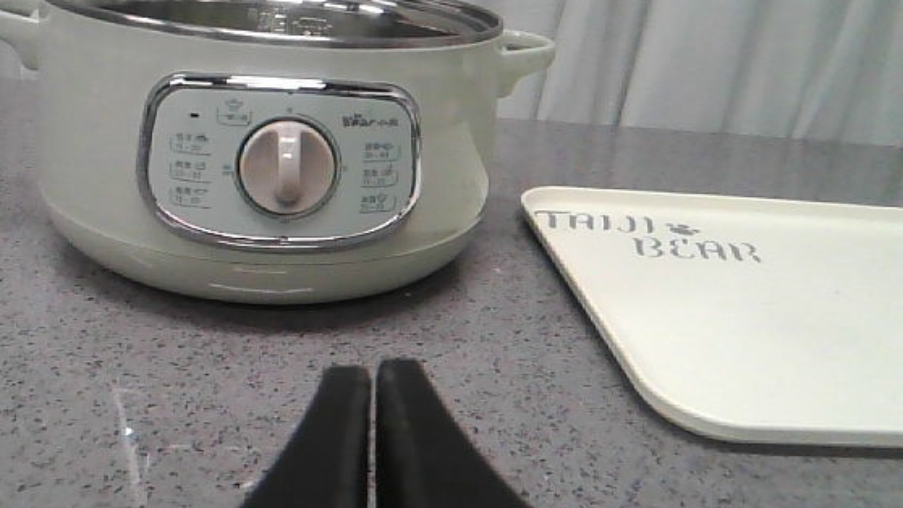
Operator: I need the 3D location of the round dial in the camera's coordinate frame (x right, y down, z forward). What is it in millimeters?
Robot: (-30, -21, 314)
